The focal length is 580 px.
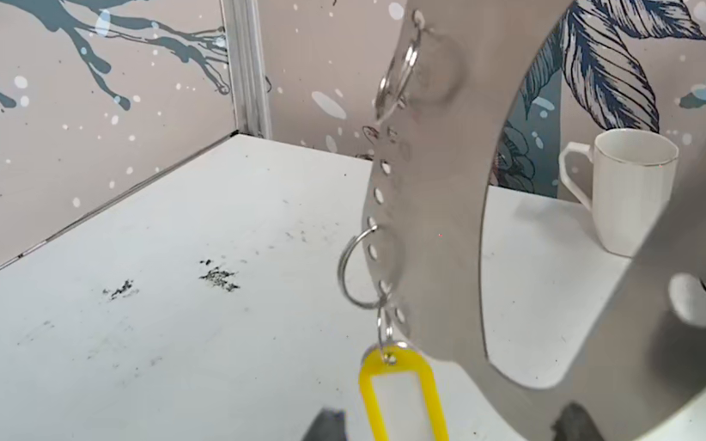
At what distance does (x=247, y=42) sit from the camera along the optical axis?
0.924 m

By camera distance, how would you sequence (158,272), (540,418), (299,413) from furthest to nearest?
(158,272) > (299,413) > (540,418)

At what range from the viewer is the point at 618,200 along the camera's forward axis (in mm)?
569

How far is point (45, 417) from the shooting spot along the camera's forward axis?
0.517 meters

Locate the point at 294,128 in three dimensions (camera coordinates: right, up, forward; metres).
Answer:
(-0.090, 0.147, 0.976)

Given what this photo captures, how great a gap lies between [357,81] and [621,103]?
38.2 centimetres

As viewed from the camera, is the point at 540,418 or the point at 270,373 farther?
the point at 270,373

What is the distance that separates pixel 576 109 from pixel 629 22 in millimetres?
126

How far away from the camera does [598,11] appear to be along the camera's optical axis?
629mm

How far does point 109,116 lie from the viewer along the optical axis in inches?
31.39

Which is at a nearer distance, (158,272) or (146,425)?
(146,425)

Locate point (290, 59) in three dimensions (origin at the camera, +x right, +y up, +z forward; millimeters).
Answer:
(-93, 240, 912)

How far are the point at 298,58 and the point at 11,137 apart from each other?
37.9 centimetres

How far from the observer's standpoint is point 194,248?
0.690m

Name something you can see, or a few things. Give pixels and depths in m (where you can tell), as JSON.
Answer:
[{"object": "yellow tag", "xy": [404, 425]}, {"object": "white mug", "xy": [623, 185], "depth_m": 0.557}]

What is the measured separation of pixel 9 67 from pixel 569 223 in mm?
643

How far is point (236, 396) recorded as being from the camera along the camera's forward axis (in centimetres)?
51.1

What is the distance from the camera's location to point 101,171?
806 mm
